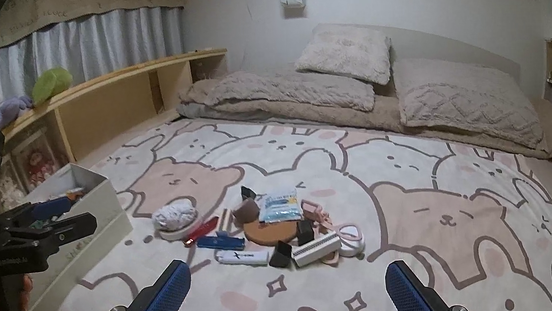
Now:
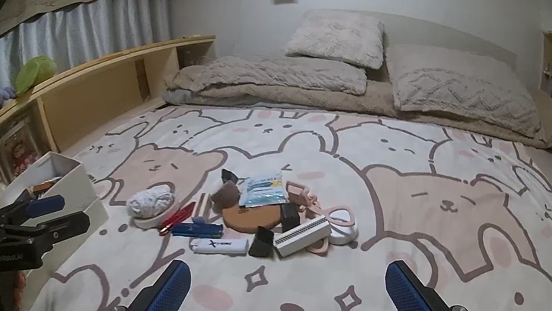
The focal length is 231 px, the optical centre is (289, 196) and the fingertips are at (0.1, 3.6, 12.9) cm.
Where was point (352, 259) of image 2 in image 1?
[359, 269]
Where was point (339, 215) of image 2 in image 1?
[349, 230]
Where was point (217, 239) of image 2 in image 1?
[240, 251]
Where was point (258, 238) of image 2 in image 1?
[277, 250]
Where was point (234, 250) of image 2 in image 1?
[256, 261]
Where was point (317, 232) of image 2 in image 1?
[329, 246]
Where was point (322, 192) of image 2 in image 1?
[333, 208]
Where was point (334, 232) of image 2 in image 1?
[344, 246]
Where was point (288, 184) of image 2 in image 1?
[303, 202]
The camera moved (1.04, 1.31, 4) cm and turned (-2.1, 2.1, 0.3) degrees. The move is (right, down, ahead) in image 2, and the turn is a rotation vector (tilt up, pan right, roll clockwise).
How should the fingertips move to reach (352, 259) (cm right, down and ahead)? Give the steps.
Same point in image 1: (359, 269)
Lens distortion: small
With the camera's turn undone = (359, 269) rotated by (2.1, -2.1, -0.3) degrees = (350, 259)
Parallax in x = 350 - 352 = -2 px, too small to triangulate
Estimated depth ≈ 25.3 cm
Right of the camera ≈ 7.2 cm
Down from the camera ≈ 7.3 cm
Offset = (right, down, depth) - fingertips = (7.2, 7.3, 25.3) - (0.1, 3.6, 12.9) = (7.1, 3.7, 12.4) cm
Between the fingers? no
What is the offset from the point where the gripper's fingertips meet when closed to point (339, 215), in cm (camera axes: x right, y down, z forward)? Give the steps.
Same point in image 1: (349, 230)
Lens distortion: small
With the camera's turn undone = (349, 230) rotated by (2.1, -2.1, -0.3) degrees = (340, 221)
Parallax in y = 221 - 215 = 6 px, too small to triangulate
Estimated depth ≈ 27.9 cm
Right of the camera = (x - centre x) * depth / focal length = (339 - 289) * 27.9 / 231 = 6.0 cm
Down from the camera = (y - centre y) * depth / focal length = (215 - 196) * 27.9 / 231 = 2.3 cm
Offset = (right, down, depth) - fingertips = (6.0, 2.3, 27.9) - (0.1, 3.6, 12.9) = (5.9, -1.3, 15.0) cm
Between the fingers? no
